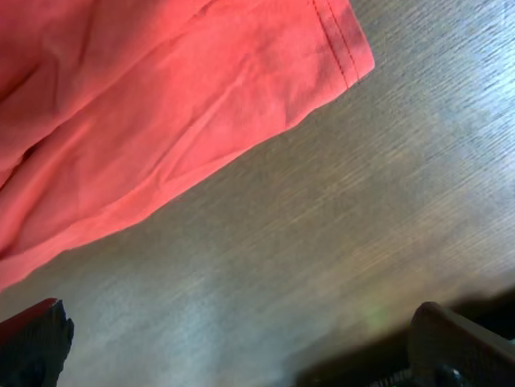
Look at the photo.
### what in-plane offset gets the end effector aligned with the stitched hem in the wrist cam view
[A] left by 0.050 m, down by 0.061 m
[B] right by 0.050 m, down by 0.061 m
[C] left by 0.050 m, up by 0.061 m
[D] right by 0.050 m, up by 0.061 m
D

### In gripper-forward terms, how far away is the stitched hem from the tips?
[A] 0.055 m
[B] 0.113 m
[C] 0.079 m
B

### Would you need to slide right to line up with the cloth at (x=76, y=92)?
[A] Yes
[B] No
B

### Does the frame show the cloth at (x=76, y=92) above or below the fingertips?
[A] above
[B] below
A

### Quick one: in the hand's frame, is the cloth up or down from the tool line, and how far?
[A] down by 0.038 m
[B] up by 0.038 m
B

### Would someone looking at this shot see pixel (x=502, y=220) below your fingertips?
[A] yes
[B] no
B

